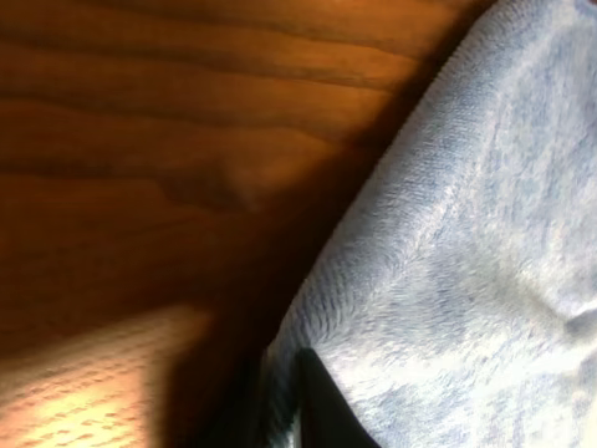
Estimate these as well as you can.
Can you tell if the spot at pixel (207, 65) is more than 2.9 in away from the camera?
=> yes
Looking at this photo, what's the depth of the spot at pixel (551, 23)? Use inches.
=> approx. 6.2 in
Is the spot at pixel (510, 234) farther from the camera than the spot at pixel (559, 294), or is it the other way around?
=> the spot at pixel (559, 294)
